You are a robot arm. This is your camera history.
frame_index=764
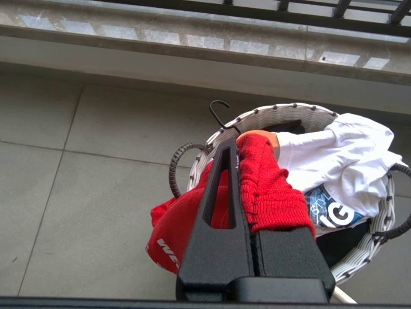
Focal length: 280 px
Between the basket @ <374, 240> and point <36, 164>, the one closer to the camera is the basket @ <374, 240>.
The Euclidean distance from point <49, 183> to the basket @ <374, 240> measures 0.898 metres.
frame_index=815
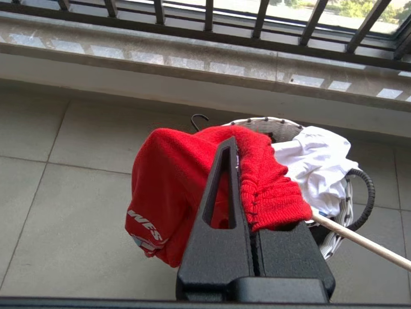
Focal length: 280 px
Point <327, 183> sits 0.552 metres from the camera.
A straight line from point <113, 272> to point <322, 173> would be 0.659 metres long.
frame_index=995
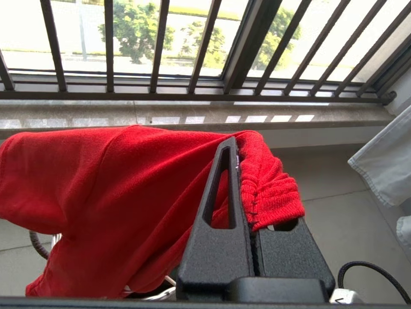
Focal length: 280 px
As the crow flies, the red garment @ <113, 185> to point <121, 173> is 0.010 metres.
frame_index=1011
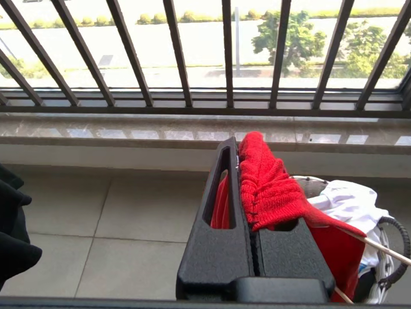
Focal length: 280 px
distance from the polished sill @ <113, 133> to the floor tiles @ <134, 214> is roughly 0.323 metres
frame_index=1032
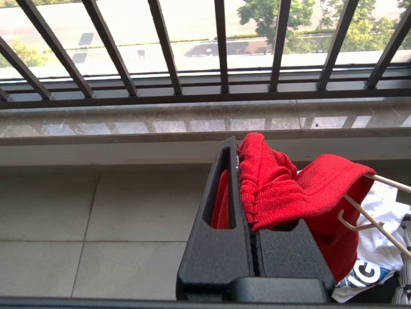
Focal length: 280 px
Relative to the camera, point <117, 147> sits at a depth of 0.872 metres.
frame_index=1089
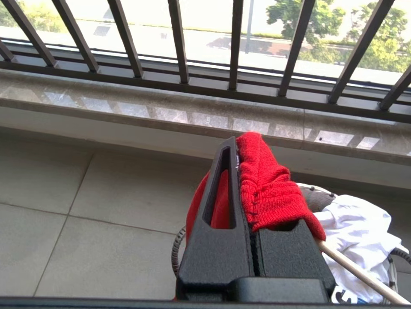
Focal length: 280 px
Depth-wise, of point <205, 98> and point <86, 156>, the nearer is point <205, 98>.
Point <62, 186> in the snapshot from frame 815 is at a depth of 0.920 metres.
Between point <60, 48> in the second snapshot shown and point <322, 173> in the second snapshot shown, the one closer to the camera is point <322, 173> in the second snapshot shown.
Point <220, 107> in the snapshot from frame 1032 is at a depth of 0.811 metres.
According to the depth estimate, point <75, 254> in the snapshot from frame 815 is 0.845 metres from the camera.
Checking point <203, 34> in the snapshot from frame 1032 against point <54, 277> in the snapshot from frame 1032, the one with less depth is point <203, 34> in the snapshot from frame 1032.
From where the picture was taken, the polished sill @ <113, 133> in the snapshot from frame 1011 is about 0.930 metres away.
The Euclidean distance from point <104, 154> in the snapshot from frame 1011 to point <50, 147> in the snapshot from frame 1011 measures 0.196 metres.
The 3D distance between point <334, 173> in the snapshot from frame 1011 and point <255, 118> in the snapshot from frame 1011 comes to 0.345 metres.
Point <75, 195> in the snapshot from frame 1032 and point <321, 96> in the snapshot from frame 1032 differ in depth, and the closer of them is point <321, 96> in the snapshot from frame 1032.
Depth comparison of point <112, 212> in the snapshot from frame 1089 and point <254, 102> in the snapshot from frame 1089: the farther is point <112, 212> in the snapshot from frame 1089.
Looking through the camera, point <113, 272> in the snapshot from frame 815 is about 0.829 metres away.
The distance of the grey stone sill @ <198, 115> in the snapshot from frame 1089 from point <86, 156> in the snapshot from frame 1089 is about 0.509 metres.
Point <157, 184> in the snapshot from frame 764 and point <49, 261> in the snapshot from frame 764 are 0.382 metres apart.
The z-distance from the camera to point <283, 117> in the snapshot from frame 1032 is 0.768 metres.
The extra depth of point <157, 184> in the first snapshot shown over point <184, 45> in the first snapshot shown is 0.183 metres.
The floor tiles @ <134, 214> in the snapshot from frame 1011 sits 1.055 metres from the camera.
